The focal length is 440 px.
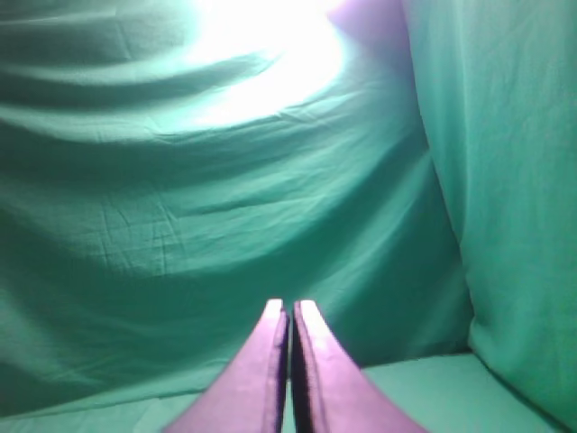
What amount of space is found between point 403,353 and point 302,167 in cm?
35.0

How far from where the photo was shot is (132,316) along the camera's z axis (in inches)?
30.64

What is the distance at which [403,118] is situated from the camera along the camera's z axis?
736 millimetres

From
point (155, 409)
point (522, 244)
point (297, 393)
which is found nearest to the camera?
point (297, 393)

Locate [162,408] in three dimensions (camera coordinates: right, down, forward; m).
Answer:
(-0.204, 0.332, 0.712)

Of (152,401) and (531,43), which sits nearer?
(531,43)

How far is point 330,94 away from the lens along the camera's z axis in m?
0.744

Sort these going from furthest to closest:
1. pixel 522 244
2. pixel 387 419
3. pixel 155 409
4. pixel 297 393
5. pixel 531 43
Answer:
pixel 155 409, pixel 522 244, pixel 531 43, pixel 297 393, pixel 387 419

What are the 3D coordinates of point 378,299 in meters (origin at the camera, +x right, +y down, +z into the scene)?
(0.144, 0.162, 0.726)

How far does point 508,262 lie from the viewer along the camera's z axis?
520 mm

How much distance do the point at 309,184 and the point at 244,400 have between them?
686mm

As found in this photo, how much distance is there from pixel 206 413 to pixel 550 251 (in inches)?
17.42

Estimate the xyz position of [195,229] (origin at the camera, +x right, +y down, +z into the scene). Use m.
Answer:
(-0.166, 0.051, 0.770)

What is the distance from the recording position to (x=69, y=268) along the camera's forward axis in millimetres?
788

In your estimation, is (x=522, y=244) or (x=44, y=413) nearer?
(x=522, y=244)

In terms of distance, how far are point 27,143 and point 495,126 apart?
0.750 metres

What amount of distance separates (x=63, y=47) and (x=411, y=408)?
0.802 m

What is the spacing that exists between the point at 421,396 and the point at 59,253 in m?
0.639

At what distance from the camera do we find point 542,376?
0.469 m

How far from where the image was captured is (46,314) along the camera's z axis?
79.3cm

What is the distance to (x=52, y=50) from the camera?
31.07 inches

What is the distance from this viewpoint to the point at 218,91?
2.547ft

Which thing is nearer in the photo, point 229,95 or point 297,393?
point 297,393
